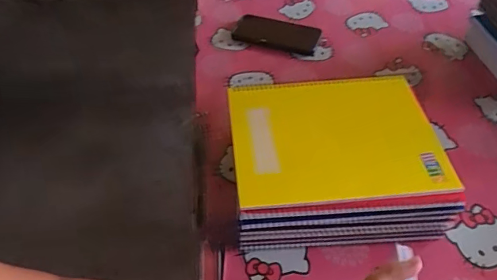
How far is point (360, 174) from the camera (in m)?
0.526
